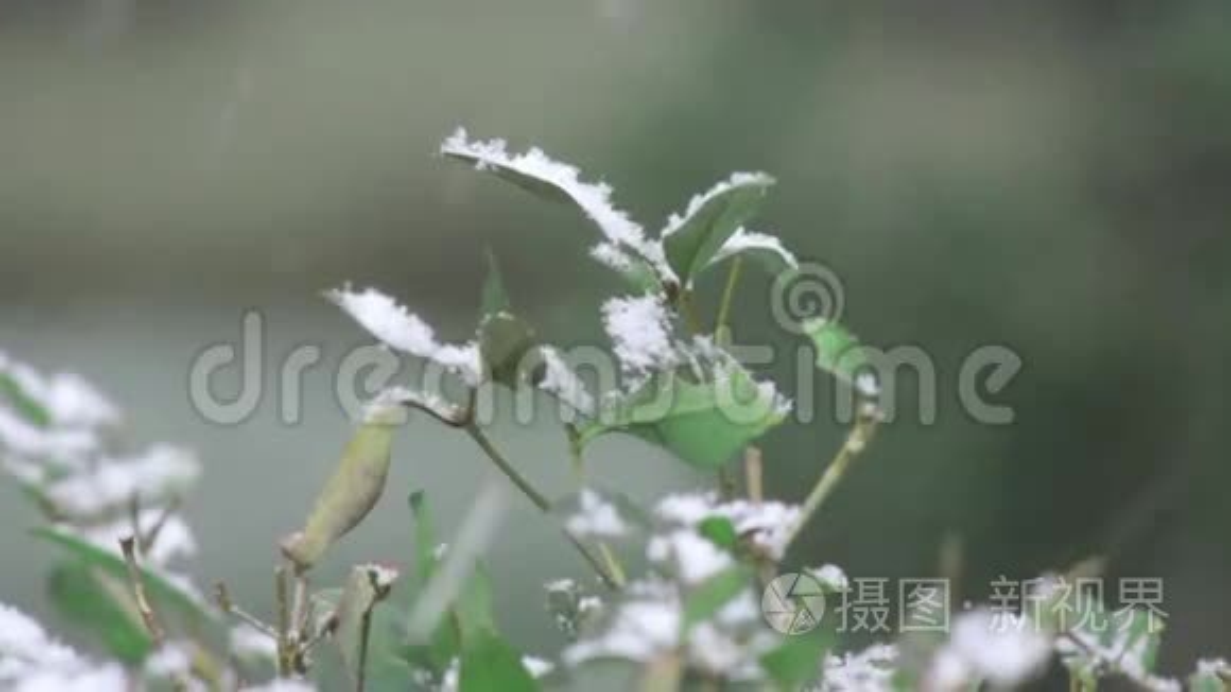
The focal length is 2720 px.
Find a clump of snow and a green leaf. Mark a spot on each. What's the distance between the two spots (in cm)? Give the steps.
Clump of snow: at (565, 185), depth ≈ 46.2 cm
Green leaf: at (692, 414), depth ≈ 42.5 cm
Difference in the image plane ≈ 4.3 cm
Depth difference = 46.2 - 42.5 = 3.7 cm
Total distance = √(difference in the image plane² + depth difference²) = √(4.3² + 3.7²) = 5.7 cm
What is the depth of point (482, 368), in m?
0.43
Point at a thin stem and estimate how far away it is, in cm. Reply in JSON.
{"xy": [837, 468], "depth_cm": 41.8}
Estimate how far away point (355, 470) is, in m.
0.43
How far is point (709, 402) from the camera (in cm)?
42.4
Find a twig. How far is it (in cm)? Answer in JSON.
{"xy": [141, 591], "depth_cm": 42.3}
